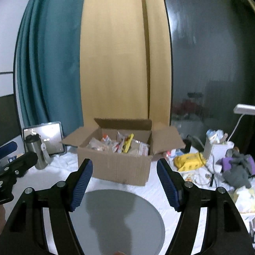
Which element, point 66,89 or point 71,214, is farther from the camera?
point 66,89

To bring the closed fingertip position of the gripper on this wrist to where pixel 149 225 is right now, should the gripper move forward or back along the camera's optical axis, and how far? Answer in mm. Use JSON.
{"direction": "forward", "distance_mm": 117}

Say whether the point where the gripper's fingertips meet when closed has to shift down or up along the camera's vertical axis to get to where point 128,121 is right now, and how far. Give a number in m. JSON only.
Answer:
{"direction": "up", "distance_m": 0.064}

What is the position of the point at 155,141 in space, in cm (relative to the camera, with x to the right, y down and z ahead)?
(10.8, 5.5, 45.5)

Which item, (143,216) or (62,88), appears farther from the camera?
(62,88)

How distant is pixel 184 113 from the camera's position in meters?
0.685

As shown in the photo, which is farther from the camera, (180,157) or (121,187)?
(180,157)

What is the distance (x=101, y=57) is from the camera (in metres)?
0.461

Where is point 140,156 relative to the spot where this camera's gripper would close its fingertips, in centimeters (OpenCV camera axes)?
(4.2, 5.5, 24.9)

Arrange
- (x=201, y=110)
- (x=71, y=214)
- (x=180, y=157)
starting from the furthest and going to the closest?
(x=201, y=110)
(x=180, y=157)
(x=71, y=214)

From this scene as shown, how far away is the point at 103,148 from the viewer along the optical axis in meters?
0.460

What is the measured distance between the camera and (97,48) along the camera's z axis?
441 mm

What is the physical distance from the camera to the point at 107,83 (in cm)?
51.6

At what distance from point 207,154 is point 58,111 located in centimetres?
78.9

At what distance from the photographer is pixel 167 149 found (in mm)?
377

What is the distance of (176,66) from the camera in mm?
559

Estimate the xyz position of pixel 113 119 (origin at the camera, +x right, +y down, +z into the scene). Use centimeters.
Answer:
(-6.0, -3.5, 51.8)

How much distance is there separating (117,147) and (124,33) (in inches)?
20.23

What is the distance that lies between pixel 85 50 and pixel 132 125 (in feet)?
1.354

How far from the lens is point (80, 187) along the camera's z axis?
3.11 inches

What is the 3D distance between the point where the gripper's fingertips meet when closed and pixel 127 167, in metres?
0.274

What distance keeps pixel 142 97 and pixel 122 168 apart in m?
0.320

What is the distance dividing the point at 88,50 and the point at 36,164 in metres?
0.574

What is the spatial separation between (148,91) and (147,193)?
427mm

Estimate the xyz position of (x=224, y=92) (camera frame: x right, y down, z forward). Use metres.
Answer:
(0.612, -0.221, 0.562)

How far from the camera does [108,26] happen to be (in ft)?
1.294

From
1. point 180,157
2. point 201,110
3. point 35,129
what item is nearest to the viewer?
point 180,157
